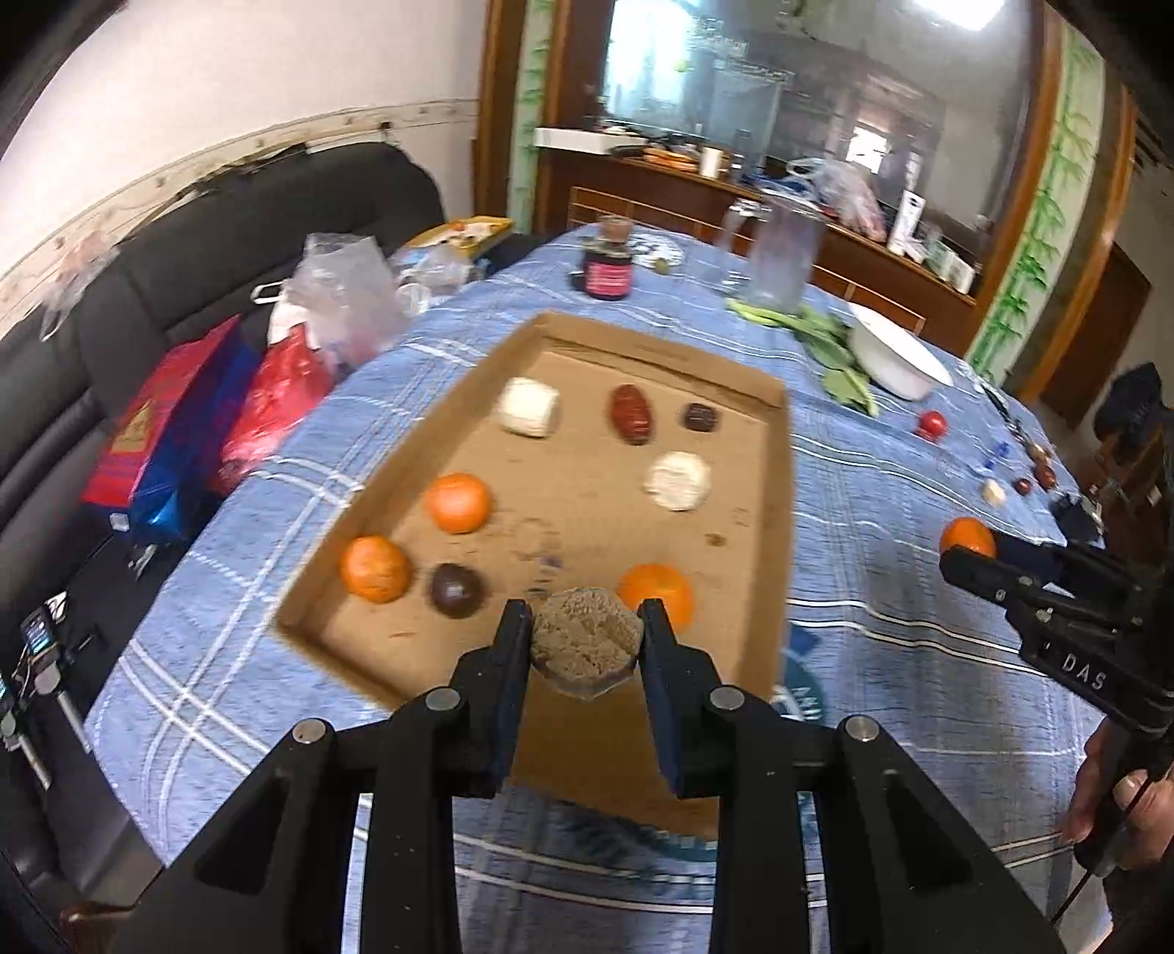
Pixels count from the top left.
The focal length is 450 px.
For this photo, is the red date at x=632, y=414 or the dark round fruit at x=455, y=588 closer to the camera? dark round fruit
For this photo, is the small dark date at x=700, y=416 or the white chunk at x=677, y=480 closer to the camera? white chunk
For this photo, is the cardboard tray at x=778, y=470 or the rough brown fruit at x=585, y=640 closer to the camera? rough brown fruit
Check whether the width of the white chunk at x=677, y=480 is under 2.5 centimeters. No
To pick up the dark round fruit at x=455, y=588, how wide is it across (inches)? 1.0
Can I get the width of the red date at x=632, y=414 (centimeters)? 2.9
